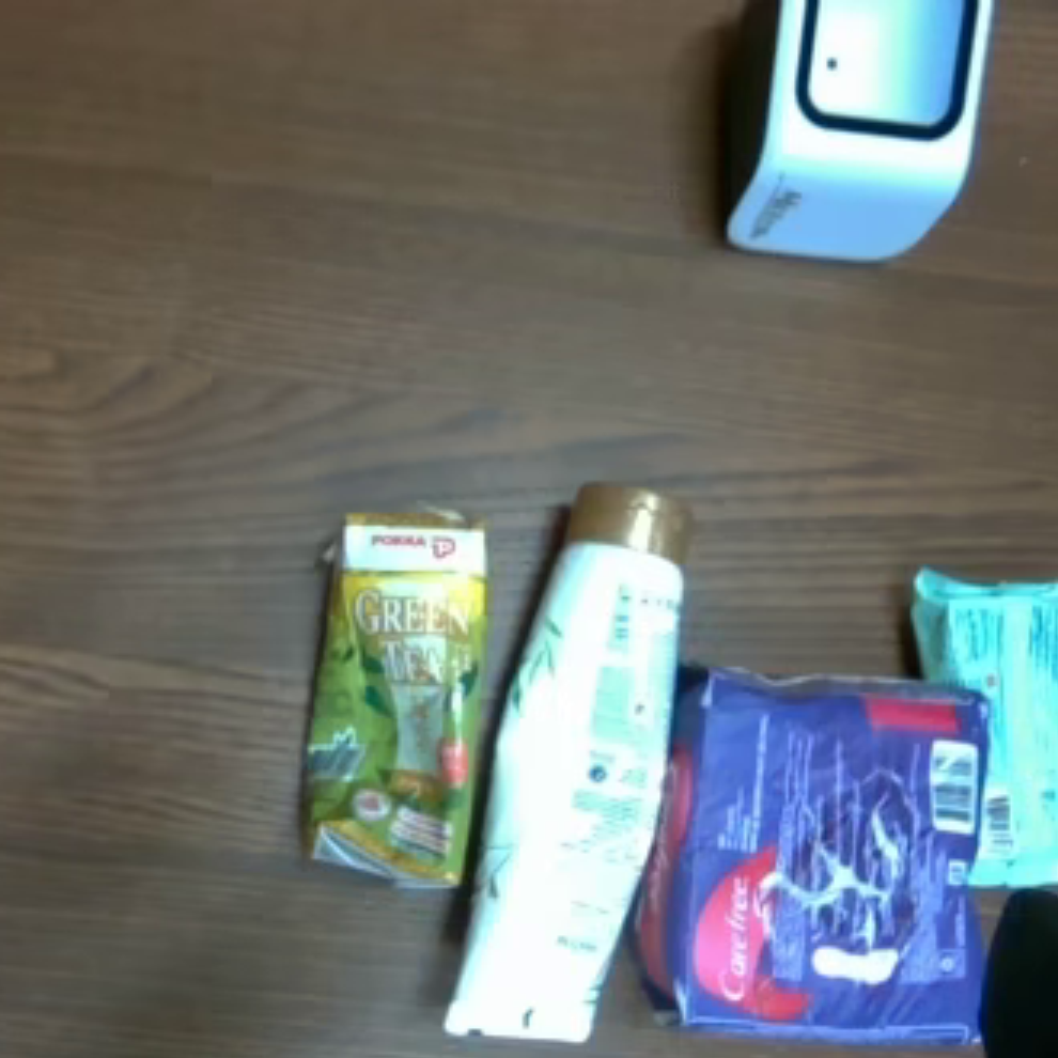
Operator: Quick one: tapping the white tube at x=578, y=774 to move it farther from the green packet at x=405, y=613. right or left side, as seen in the image?
Robot: left
Operator: If this image were rotated a full 360 degrees, on which side of the green packet at x=405, y=613 would the white tube at x=578, y=774 be, left or right?
Robot: right
